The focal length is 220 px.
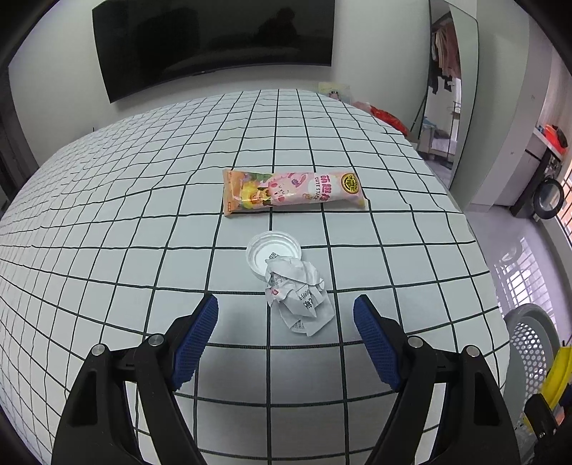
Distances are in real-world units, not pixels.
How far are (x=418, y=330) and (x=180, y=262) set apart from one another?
0.626ft

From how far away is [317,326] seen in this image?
0.13 metres

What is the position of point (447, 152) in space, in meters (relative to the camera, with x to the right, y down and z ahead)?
(2.459, -1.334, 2.509)

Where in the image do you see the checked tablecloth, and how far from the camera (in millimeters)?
[107, 222], 193 millimeters

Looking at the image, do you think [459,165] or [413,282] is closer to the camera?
[413,282]

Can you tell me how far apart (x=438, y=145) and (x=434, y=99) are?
30.40 inches

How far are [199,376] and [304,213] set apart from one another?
0.509 ft

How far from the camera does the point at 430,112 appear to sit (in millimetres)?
2092

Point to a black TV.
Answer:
[215, 39]

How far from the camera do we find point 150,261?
16.3 cm

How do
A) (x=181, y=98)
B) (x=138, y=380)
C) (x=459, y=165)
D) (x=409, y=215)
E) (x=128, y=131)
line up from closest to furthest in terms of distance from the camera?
(x=138, y=380), (x=409, y=215), (x=128, y=131), (x=181, y=98), (x=459, y=165)

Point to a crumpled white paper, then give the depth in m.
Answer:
(299,299), 0.120 m

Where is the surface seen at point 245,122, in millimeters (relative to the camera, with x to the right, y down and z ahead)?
(-68, -193, 322)

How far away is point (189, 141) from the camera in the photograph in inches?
11.49

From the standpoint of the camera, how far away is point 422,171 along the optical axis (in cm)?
24.5

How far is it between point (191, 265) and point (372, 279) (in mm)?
140

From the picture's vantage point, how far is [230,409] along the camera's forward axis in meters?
0.10

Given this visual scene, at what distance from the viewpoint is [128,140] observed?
333 mm

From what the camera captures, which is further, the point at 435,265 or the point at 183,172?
the point at 183,172

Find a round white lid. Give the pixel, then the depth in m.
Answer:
(266, 250), 0.168 m

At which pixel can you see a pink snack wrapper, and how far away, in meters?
(293, 191), 0.178 meters

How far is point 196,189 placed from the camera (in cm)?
21.5
